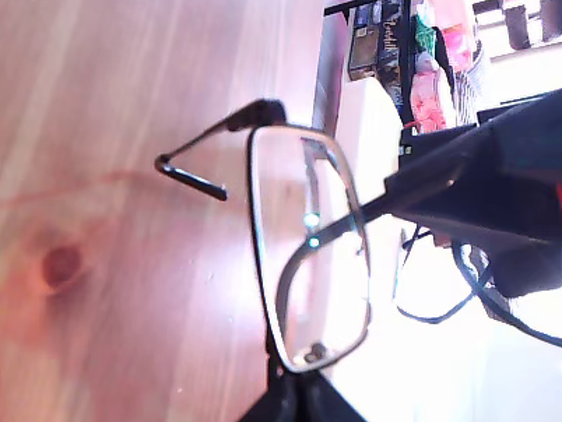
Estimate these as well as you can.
<question>depth from camera for the spot at x=446, y=299
Measure in cm. No need to be exact.</question>
<answer>62 cm from the camera.</answer>
<question>Compute the depth of the spot at x=218, y=398 in camera coordinates. Measure in cm. No need to be exact.</question>
<answer>Roughly 25 cm from the viewpoint.</answer>
<question>How far away from the viewer does the spot at x=386, y=267 sit in cm? No need to be exact.</question>
<answer>Roughly 45 cm from the viewpoint.</answer>
<question>Depth check: which is nearer the camera, the spot at x=155, y=88 or the spot at x=63, y=208?</question>
<answer>The spot at x=63, y=208 is the nearer one.</answer>
<question>Report the depth value at the spot at x=390, y=30. Measure in cm. No need to be exact.</question>
<answer>About 230 cm.</answer>
<question>How far is the spot at x=120, y=112 from me, looking through this camera in cm? No need to be exact.</question>
<answer>22 cm or so.</answer>
